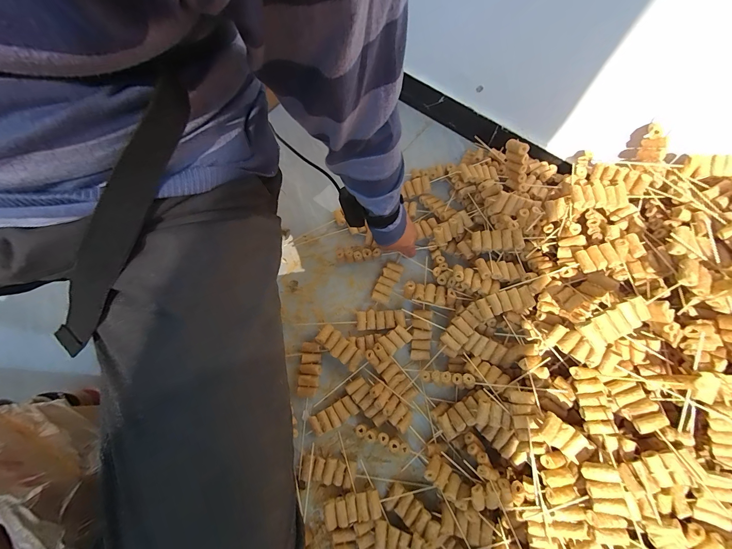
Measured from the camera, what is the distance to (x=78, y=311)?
264 mm

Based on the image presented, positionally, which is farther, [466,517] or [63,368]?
[63,368]

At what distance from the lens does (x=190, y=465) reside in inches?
8.53

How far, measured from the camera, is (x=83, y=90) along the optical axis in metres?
0.190

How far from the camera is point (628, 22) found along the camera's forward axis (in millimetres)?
455

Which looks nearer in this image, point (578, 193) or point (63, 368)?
point (578, 193)

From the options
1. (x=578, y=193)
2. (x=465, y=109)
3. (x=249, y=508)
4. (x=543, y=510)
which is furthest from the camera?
(x=465, y=109)

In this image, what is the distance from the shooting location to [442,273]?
620 millimetres

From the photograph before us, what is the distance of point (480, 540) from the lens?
46.9 centimetres

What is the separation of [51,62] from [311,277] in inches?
20.53

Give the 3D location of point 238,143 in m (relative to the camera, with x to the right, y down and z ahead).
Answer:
(-0.117, -0.120, 0.289)

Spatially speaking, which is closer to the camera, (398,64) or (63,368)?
(398,64)

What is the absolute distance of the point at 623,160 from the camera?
61.1 centimetres

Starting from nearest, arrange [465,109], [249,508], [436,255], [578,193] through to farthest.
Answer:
[249,508] < [578,193] < [436,255] < [465,109]

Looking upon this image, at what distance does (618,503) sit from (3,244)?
0.676m

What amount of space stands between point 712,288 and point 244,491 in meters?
0.593

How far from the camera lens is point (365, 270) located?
2.239 ft

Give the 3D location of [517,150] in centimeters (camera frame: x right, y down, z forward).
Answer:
(26.9, -22.0, 55.9)

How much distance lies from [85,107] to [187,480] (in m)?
0.248

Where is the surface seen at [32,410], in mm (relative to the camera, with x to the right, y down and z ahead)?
(-409, 167, 387)

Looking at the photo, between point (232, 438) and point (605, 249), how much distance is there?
59.0 centimetres

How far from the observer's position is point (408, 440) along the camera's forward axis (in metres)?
0.559

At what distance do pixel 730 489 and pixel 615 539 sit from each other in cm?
16.7
